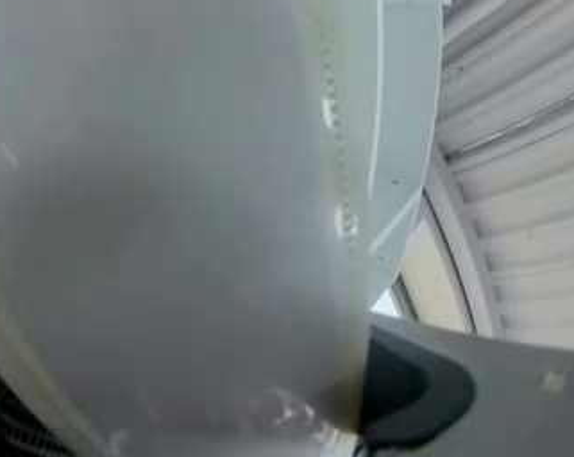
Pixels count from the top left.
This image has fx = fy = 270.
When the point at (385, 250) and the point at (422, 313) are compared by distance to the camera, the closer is the point at (385, 250).
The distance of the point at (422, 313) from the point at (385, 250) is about 1.2m.
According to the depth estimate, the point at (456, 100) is 1.2m from the camera.
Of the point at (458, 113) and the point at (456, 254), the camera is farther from the point at (456, 254).
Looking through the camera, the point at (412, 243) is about 1.5m away.
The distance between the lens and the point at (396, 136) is 0.6m.
